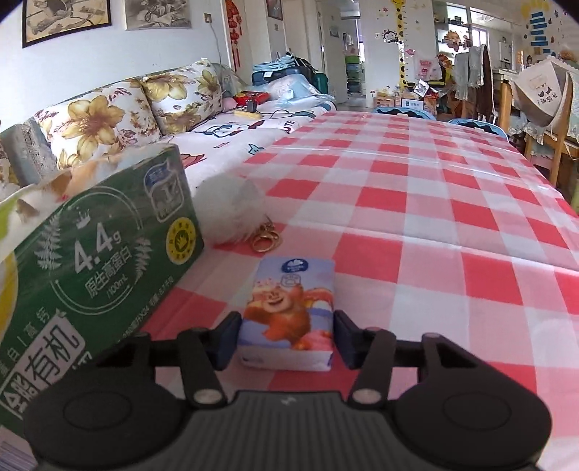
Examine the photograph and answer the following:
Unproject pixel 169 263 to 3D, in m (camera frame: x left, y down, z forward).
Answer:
(0.085, 0.006, 0.180)

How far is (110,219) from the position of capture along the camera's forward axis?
0.123 m

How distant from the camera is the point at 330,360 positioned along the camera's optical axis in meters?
0.117

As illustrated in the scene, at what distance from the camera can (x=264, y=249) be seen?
0.212 metres

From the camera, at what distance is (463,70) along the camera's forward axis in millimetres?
1429

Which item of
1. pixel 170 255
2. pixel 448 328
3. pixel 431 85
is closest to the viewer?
pixel 448 328

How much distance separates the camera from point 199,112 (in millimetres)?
1087

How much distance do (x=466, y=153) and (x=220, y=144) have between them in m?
0.746

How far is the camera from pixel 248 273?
19.5 centimetres

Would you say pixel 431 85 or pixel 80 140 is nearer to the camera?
pixel 80 140

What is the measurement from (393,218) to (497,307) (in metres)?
0.125

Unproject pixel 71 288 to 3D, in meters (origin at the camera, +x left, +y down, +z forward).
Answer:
(0.108, 0.017, 0.102)

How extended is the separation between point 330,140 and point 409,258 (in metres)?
0.337

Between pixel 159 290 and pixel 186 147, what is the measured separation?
84.6cm

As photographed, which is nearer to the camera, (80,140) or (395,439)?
(395,439)

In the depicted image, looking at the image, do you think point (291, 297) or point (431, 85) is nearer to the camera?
point (291, 297)

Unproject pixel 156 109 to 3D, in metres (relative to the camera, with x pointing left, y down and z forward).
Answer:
(0.559, -0.616, 0.927)

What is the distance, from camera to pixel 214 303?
174 mm

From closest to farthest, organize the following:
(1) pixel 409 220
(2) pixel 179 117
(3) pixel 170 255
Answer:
(3) pixel 170 255, (1) pixel 409 220, (2) pixel 179 117

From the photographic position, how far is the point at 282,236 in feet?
0.749

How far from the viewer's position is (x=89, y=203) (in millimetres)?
109

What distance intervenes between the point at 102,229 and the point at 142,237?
1.26 inches

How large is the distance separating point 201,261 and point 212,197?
0.171ft
